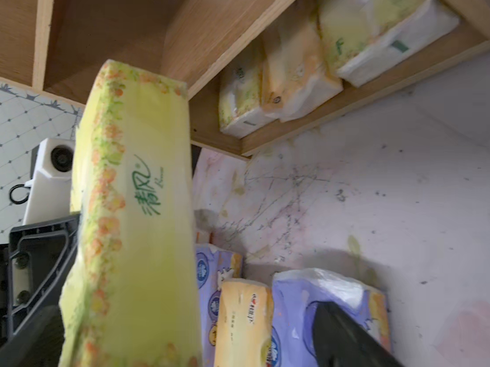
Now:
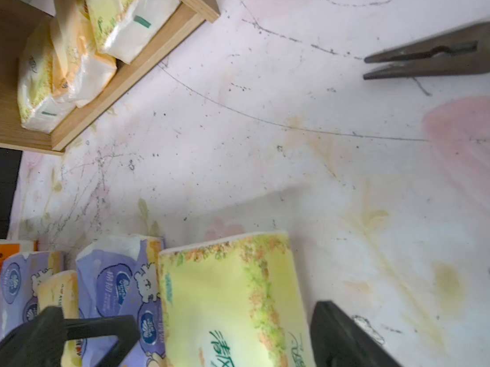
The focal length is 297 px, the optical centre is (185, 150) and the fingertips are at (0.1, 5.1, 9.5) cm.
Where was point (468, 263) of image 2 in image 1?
out of view
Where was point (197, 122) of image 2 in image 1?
[459, 172]
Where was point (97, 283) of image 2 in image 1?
[305, 315]
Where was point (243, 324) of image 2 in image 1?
out of view
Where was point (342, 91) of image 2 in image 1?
out of view
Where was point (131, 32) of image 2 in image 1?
[380, 57]
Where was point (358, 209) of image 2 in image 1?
out of view
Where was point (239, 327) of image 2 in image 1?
out of view
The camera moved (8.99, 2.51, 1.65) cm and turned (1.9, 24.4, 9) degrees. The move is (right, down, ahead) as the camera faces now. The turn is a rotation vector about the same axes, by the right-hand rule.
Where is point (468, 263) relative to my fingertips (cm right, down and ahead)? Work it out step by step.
Match in image 1: out of view, so can't triangulate
Depth ≈ 14.7 cm
Right of the camera ≈ 14.1 cm
Down from the camera ≈ 5.3 cm
Offset = (right, down, depth) - fingertips = (14.1, 5.3, 14.7) - (0.1, 5.1, 9.5) = (14.0, 0.2, 5.2) cm
Would the fingertips close on that exact spot? no
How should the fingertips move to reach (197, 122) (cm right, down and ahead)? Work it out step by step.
Match in image 1: (459, 172)
Lens distortion: small
Corrected for the turn = (459, 172) rotated by (-1.9, -24.4, -9) degrees = (284, 151)
Parallax in x = 284 - 197 = 87 px
Pixels from centre = 284 - 185 = 99 px
Depth = (focal length × move right - pixels from centre × move ahead) / parallax = (297 × 8.99 - 99 × 1.65) / 87 = (2670.03 - 163.35) / 87 = 2506.68 / 87 = 28.8 cm
Right of the camera = (x - centre x) × depth / focal length = (197 - 185) × 28.8 / 297 = 1.2 cm
Down from the camera = (y - centre y) × depth / focal length = (122 - 150) × 28.8 / 297 = -2.7 cm
Offset = (right, down, depth) - fingertips = (1.2, -2.7, 28.8) - (0.1, 5.1, 9.5) = (1.1, -7.8, 19.3) cm
Would the fingertips close on that exact spot? no
